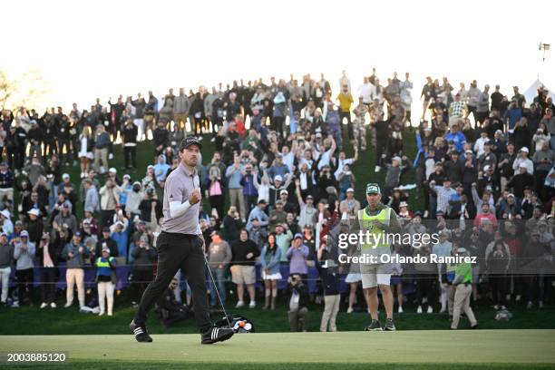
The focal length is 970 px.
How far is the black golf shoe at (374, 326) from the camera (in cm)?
1297.7
